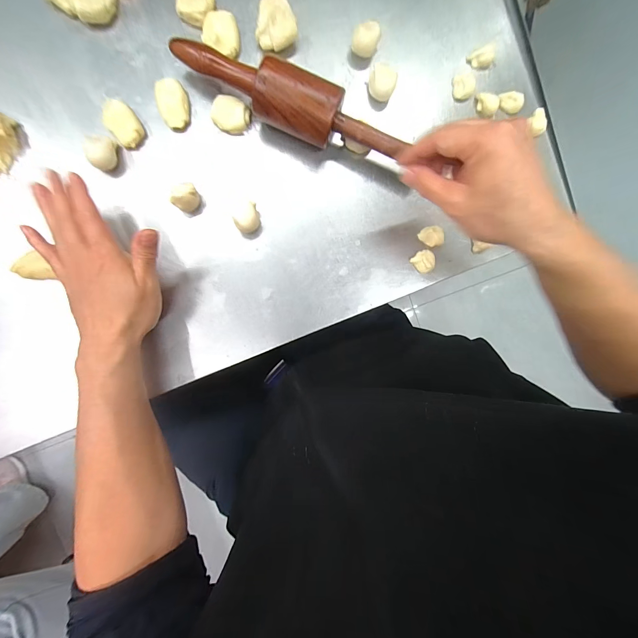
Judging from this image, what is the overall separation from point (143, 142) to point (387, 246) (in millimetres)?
322

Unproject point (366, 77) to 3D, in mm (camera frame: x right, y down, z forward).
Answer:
(59, -299, 378)

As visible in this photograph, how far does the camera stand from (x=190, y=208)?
1.176ft

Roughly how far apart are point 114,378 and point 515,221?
38.6 centimetres

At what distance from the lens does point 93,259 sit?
299 millimetres

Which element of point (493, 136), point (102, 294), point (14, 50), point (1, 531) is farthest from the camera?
point (1, 531)

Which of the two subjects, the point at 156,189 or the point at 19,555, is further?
the point at 19,555

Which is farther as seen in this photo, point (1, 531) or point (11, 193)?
point (1, 531)

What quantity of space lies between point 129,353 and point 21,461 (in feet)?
4.108

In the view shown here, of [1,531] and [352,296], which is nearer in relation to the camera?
[352,296]

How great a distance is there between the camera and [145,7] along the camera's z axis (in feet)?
1.173

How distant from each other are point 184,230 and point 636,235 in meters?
1.708

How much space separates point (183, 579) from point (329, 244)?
369 mm

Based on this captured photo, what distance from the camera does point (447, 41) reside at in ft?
1.260

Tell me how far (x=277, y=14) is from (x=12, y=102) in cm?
32.1

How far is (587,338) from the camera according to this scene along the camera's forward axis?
29.8 cm

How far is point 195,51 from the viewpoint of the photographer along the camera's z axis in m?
0.329

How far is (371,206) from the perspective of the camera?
0.386 meters

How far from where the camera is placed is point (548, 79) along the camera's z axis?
1.290 m

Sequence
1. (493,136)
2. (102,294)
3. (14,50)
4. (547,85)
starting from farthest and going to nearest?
(547,85) → (14,50) → (102,294) → (493,136)

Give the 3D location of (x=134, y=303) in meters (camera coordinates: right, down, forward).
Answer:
(-0.185, -0.015, 0.308)

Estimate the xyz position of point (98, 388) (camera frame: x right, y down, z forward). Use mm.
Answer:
(-216, 68, 299)

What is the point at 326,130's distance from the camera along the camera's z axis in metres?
0.329
